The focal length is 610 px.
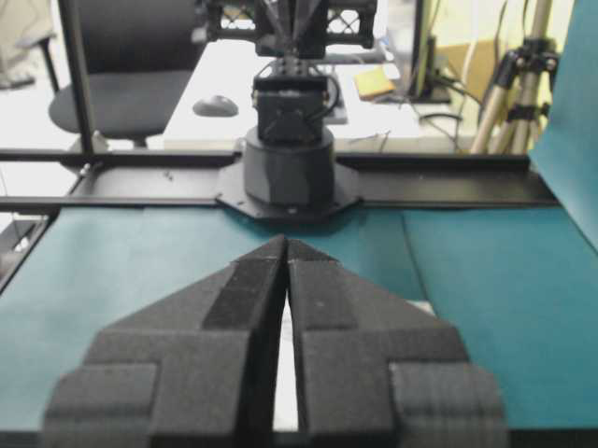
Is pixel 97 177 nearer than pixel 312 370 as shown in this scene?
No

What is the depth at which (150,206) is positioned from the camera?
2.633ft

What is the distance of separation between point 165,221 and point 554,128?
0.556m

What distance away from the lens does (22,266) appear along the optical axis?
0.673m

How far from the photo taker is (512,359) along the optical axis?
551 millimetres

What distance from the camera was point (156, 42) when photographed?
2.359 meters

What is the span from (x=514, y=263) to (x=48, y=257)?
21.02 inches

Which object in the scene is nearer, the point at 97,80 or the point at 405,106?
the point at 405,106

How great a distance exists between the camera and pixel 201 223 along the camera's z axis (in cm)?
76.7

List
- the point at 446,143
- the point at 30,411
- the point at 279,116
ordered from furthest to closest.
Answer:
the point at 446,143 → the point at 279,116 → the point at 30,411

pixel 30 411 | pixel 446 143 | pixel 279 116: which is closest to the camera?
pixel 30 411

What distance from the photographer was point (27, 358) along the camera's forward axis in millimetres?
544

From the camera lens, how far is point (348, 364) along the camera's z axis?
3.10 inches

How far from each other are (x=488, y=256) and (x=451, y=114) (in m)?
0.648

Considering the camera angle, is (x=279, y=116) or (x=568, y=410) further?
(x=279, y=116)

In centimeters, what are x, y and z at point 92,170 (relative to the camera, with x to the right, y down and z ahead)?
(-30.0, -9.4, 89.5)

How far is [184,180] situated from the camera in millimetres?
873

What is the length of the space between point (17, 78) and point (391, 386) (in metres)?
3.963

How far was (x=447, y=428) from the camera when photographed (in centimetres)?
7.7

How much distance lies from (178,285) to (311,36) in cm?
30.2

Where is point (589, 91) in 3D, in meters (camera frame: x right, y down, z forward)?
(0.358, -0.174, 0.739)

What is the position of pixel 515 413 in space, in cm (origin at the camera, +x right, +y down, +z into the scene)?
(18.0, 14.8, 49.5)

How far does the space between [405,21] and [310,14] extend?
0.888 metres
